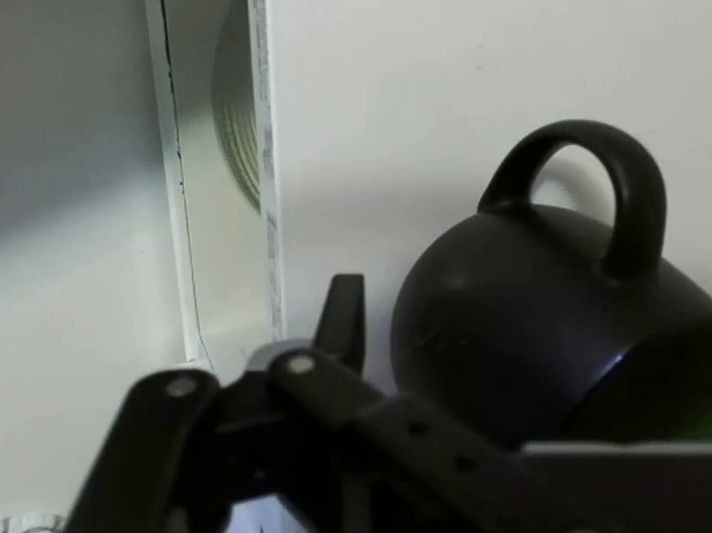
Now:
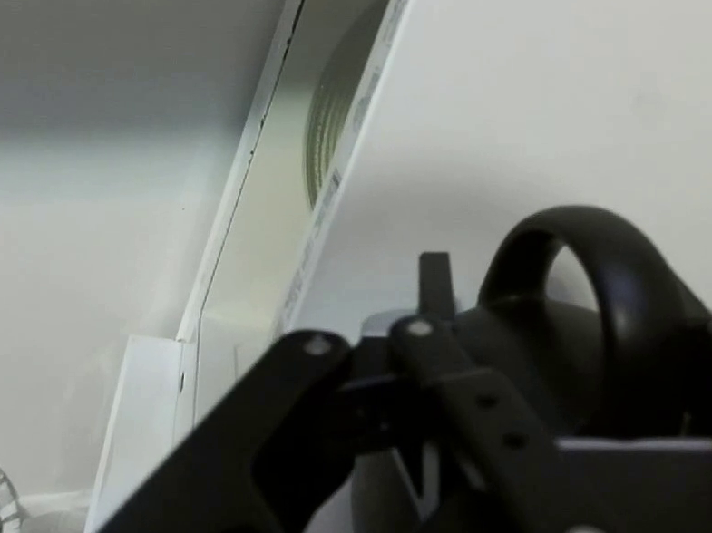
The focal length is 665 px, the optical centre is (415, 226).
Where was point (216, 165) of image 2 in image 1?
[153, 202]
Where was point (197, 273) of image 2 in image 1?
[179, 300]
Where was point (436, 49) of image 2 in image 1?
[307, 98]
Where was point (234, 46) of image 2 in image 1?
[123, 95]
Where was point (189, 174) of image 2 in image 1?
[134, 221]
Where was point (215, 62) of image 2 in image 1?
[112, 116]
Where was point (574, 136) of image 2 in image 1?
[438, 113]
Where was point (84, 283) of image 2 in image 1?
[86, 349]
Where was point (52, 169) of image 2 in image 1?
[12, 268]
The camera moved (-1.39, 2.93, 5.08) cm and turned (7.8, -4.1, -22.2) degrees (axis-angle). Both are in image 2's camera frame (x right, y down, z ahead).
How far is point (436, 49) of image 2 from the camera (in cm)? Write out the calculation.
In image 1: (307, 98)
Lens distortion: small
Corrected for the turn = (307, 98) rotated by (-7.8, 4.1, 22.2) degrees = (394, 167)
Parallax in y = 167 - 49 = 118 px
Pixels from centre = 167 - 226 = -59 px
Depth = (focal length * move down - pixels from centre * move ahead) / parallax = (665 * 2.93 - (-59) * 5.08) / 118 = (1948.45 - (-299.72)) / 118 = 2248.17 / 118 = 19.1 cm
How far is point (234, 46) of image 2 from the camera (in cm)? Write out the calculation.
In image 1: (123, 95)
Lens distortion: small
Corrected for the turn = (123, 95) rotated by (-7.8, 4.1, 22.2) degrees = (234, 101)
Parallax in y = 101 - 46 = 55 px
Pixels from centre = 101 - 226 = -125 px
Depth = (focal length * move down - pixels from centre * move ahead) / parallax = (665 * 2.93 - (-125) * 5.08) / 55 = (1948.45 - (-635)) / 55 = 2583.45 / 55 = 47.0 cm
